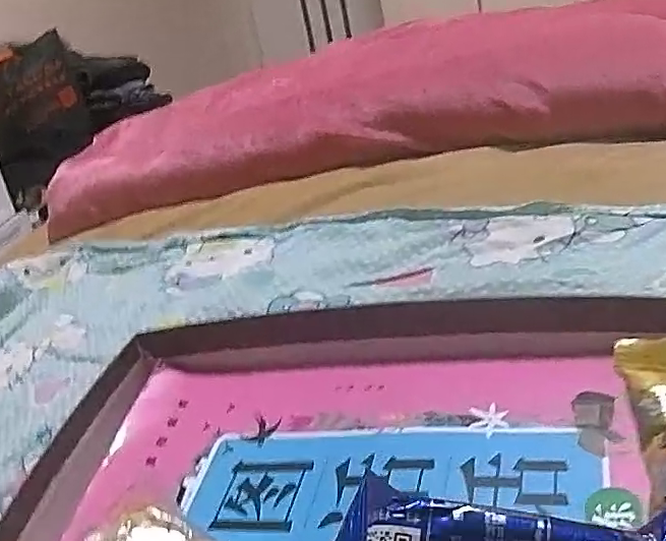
Q1. Kindly provide the distance between the spot at pixel (458,495) and the pink duvet @ (608,79). I need it in millimetres. A rough figure will do. Return JSON.
A1. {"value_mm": 485}

Q2. Work out how far the pink duvet @ (608,79) is from the camera's viewpoint. I need it in millimetres. A rough figure will do. Return JSON.
A2. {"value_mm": 549}

Q3. the depth at the spot at pixel (527,344), in millimetres? A rough figure will do. Return JSON.
A3. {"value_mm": 269}

Q4. Which has more distance from the camera: the spot at pixel (193,423) or the spot at pixel (357,230)? Return JSON.
A4. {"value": "spot at pixel (357,230)"}

Q5. Estimate depth: the spot at pixel (141,121). I need it in millimetres. A rough figure will do. Return JSON.
A5. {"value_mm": 921}

Q6. If you stretched a string from the spot at pixel (428,123) straight to the spot at pixel (337,73), how long would it be, in millimetres? A rough figure will do. Return JSON.
A6. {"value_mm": 151}

Q7. How far is the spot at pixel (428,123) from where the picture was taken, in millimetres? A rough figure will do. Return JSON.
A7. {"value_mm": 579}

